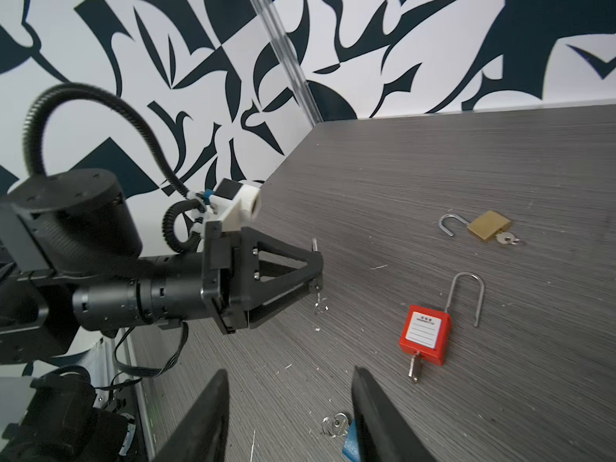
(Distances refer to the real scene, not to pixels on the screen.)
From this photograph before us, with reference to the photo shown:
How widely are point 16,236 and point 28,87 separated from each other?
0.488 meters

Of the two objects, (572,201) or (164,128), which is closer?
(572,201)

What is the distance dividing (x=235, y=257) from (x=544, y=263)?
314 mm

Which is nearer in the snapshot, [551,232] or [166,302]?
[166,302]

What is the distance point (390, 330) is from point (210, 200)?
249 millimetres

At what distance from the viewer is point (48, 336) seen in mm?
178

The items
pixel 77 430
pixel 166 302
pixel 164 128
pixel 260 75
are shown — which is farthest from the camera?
pixel 260 75

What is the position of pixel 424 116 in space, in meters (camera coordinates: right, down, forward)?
(0.236, -0.220, 0.550)

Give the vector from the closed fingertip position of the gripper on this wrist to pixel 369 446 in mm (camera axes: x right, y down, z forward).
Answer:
(25, 9, -16)

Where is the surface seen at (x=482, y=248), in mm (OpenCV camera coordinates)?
(206, 20, 322)

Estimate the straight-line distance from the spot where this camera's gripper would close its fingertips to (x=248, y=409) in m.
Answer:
0.290

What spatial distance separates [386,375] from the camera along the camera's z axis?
0.922 ft

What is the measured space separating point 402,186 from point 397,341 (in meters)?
0.249

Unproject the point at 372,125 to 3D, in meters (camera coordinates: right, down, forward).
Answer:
(0.150, -0.233, 0.624)

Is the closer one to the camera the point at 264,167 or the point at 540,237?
the point at 540,237

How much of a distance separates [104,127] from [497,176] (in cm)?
71.3

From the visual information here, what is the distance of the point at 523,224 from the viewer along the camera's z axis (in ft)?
1.049

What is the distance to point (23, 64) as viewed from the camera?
0.424 meters

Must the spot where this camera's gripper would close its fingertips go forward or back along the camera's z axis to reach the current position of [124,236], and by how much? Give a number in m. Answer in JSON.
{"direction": "forward", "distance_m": 0.088}

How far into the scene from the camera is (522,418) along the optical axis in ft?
0.719

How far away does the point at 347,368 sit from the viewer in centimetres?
30.3

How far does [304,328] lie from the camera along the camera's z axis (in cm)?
36.3

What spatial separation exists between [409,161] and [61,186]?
0.480 meters

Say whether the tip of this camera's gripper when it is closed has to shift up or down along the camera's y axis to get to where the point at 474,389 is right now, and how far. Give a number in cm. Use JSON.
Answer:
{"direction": "down", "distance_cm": 8.3}

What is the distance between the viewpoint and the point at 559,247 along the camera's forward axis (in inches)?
11.34

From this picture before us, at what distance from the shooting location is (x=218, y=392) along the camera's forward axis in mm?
78

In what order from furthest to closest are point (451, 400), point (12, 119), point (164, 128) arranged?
point (164, 128) > point (12, 119) > point (451, 400)
